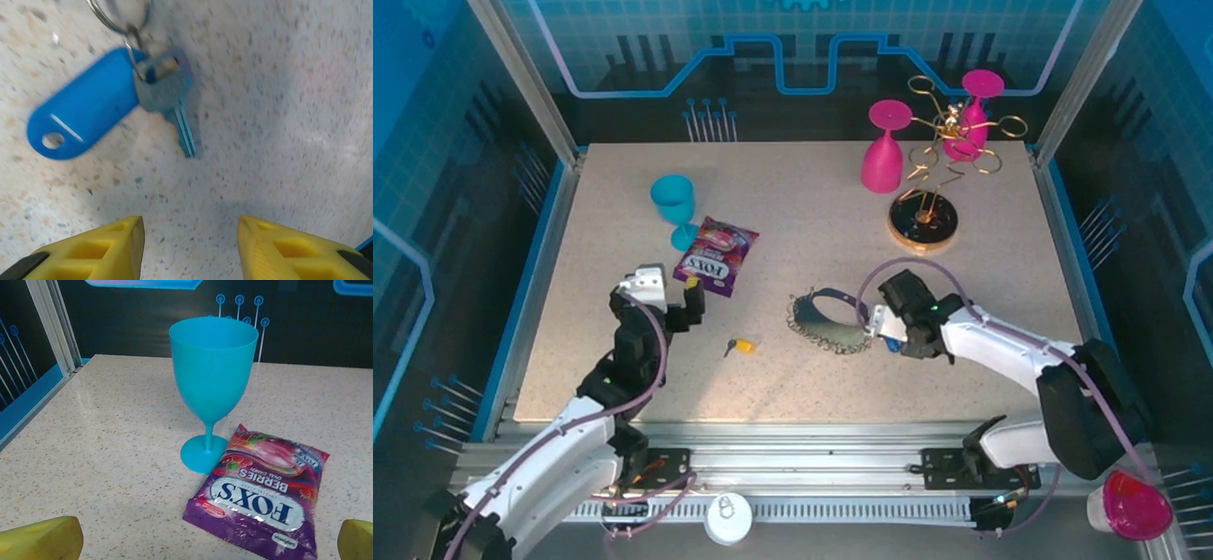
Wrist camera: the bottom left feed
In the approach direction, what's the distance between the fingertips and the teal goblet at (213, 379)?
0.164 m

